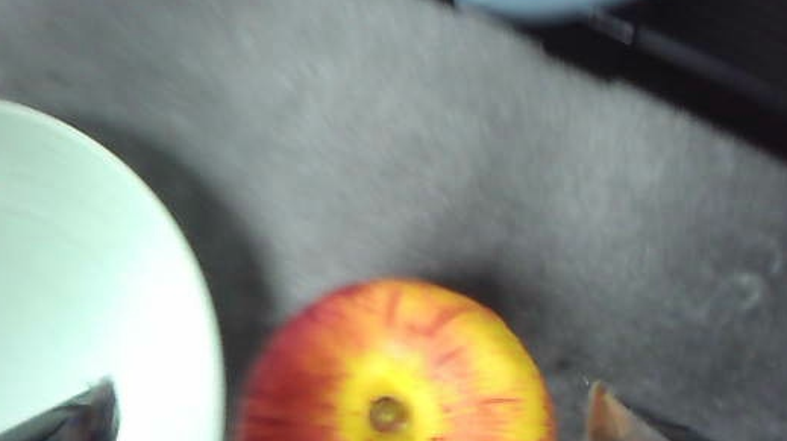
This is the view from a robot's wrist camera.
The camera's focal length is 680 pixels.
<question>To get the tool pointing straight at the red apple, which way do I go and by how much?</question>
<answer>0.8cm right, then 0.8cm down</answer>
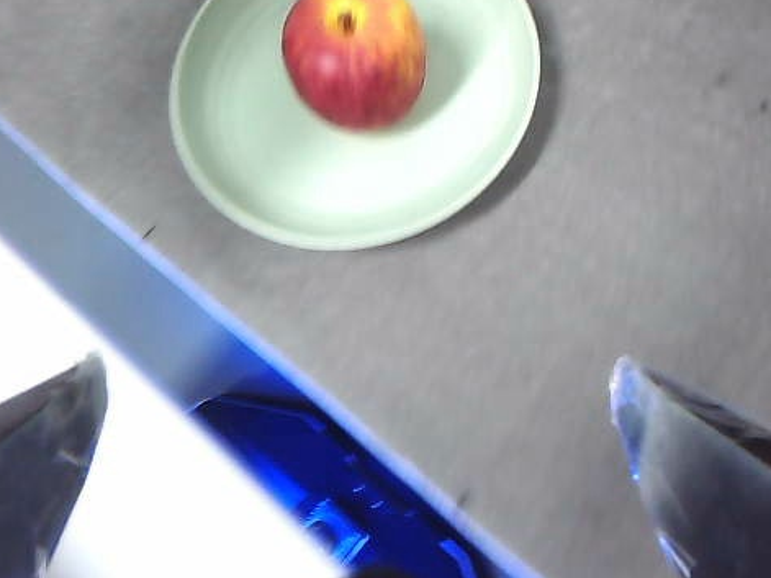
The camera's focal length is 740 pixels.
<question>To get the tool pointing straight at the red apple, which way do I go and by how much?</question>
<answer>0.4cm left, then 3.4cm up</answer>
